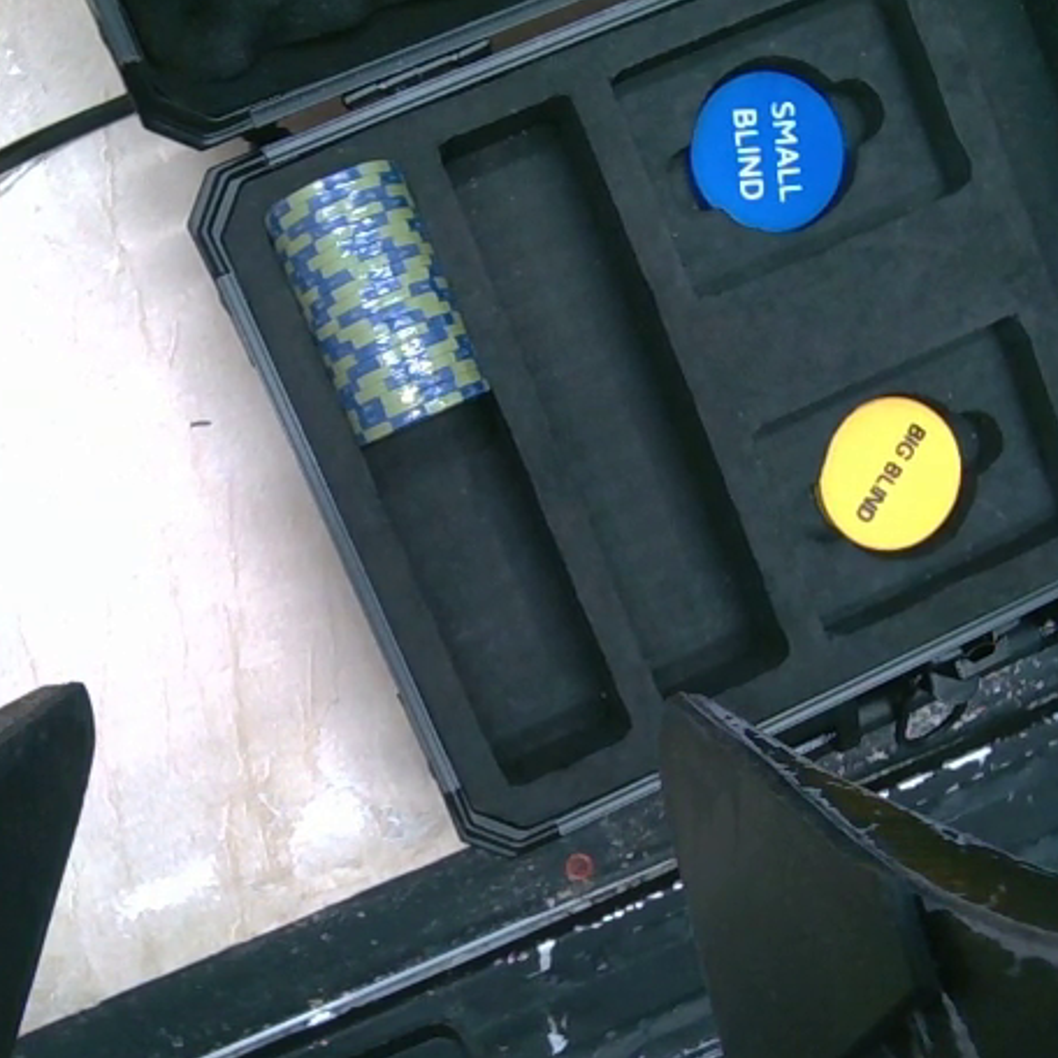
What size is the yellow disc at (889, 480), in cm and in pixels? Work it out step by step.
Actual size ≈ 4.8 cm
Opposite edges: (858, 544), (927, 407)
Apparent size = √((927 − 858)² + (544 − 407)²) = 153 px
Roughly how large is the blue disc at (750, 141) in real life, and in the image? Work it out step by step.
Actual size ≈ 4.9 cm
Opposite edges: (699, 116), (841, 186)
Apparent size = √((841 − 699)² + (186 − 116)²) = 158 px
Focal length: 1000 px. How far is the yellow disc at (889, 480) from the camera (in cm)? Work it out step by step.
Depth = focal length × actual size / apparent size = 1000 × 4.8 / 153 = 31.4 cm
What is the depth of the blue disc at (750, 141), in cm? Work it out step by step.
Depth = focal length × actual size / apparent size = 1000 × 4.9 / 158 = 31.0 cm
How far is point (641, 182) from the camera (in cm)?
27.9
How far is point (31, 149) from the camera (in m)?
0.307
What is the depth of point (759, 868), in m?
0.103
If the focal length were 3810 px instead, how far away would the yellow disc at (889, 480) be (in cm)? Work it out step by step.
Depth = focal length × actual size / apparent size = 3810 × 4.8 / 153 = 119.5 cm
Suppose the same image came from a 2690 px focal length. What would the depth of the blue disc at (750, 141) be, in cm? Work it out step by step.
Depth = focal length × actual size / apparent size = 2690 × 4.9 / 158 = 83.4 cm
